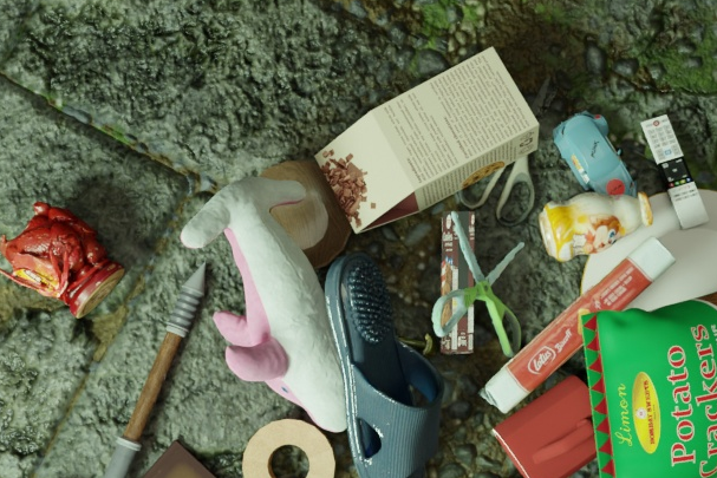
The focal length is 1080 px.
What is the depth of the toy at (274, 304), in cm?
106.7
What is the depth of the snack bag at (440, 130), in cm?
109.4
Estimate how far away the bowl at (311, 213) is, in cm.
112.0
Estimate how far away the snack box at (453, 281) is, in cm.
110.0
